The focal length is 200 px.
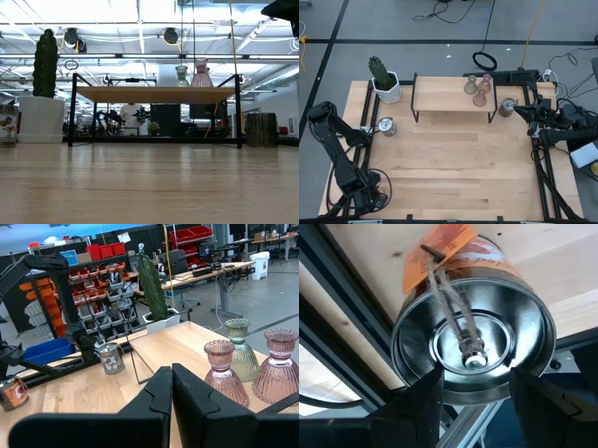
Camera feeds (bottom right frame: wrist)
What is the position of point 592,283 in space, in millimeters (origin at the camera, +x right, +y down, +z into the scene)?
(124, -45, 168)

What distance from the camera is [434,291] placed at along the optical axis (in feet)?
0.25

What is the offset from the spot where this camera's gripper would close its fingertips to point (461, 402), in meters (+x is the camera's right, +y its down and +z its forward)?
(-0.006, 0.018, 0.008)

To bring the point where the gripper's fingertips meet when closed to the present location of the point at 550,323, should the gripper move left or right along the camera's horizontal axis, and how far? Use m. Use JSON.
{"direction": "right", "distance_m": 0.030}

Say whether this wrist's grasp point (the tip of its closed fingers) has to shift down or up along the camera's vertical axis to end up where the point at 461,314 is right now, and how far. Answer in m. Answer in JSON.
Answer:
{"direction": "up", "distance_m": 0.029}

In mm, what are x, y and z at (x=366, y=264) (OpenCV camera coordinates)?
(-64, -57, 161)

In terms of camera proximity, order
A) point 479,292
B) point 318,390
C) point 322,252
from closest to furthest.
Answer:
point 479,292
point 322,252
point 318,390

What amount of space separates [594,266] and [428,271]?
15.4 cm

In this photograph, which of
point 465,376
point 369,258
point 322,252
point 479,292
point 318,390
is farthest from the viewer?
point 318,390

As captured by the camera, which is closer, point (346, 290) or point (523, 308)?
point (523, 308)

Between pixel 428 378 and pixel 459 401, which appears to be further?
pixel 459 401

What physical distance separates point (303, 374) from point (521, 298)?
0.24 m

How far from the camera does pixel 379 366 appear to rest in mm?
221

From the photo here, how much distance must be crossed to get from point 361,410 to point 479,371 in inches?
8.72

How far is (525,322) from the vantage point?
0.09 m

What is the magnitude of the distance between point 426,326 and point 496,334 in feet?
0.11

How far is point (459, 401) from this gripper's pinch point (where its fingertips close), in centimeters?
2.1

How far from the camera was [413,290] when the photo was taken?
0.285ft

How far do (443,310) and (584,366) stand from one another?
2.576 ft

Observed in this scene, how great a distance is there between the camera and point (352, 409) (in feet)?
0.88

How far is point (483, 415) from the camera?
174mm

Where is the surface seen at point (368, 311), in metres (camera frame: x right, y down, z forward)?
(-0.065, -0.020, 0.166)

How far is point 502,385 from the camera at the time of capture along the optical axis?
0.372ft

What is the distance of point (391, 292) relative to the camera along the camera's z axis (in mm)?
175

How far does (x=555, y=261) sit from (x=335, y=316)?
193mm

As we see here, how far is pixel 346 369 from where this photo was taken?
206 mm

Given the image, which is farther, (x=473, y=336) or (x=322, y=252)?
(x=322, y=252)
